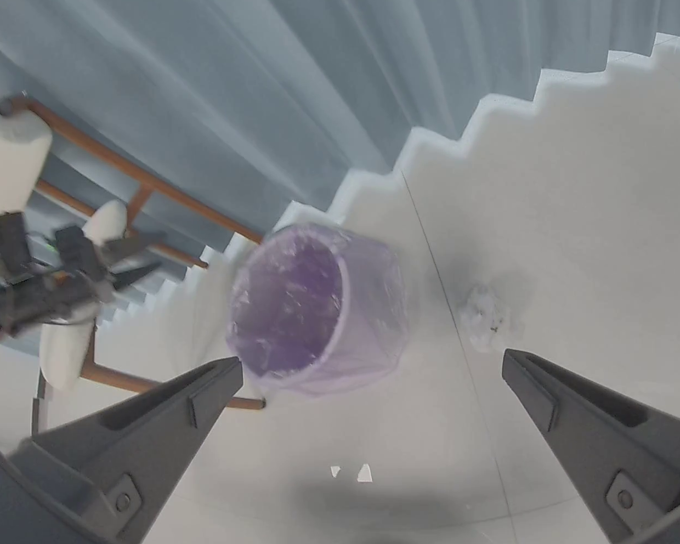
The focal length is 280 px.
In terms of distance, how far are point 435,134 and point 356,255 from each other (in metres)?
0.445

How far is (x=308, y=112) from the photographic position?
551 millimetres

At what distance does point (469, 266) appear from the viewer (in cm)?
51.0

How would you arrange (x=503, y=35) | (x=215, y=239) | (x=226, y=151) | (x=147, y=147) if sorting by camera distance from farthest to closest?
(x=215, y=239), (x=226, y=151), (x=147, y=147), (x=503, y=35)

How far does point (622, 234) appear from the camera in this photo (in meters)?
0.353

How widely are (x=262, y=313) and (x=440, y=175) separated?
481 millimetres

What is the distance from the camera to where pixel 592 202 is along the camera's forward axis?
0.397 m

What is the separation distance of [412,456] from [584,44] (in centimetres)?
92.6

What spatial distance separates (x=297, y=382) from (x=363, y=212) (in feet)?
1.512

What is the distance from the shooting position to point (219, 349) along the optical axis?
0.819 m

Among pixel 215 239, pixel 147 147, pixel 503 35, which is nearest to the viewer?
pixel 503 35

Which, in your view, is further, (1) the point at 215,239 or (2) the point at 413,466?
(1) the point at 215,239

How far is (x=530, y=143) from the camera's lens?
1.625 ft

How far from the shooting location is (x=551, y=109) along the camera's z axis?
479mm

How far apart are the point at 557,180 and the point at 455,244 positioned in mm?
254

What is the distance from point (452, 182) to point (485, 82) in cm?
26.7

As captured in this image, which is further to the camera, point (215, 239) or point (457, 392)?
point (215, 239)

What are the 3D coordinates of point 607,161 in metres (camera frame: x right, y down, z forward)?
(0.536, -0.202, 0.388)

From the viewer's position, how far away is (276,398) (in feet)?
2.170

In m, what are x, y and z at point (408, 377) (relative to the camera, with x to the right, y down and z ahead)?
(0.123, 0.200, 0.514)

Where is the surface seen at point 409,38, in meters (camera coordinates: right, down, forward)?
(0.110, -0.390, 0.366)

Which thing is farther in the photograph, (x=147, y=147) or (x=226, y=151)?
(x=226, y=151)

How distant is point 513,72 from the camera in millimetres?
447
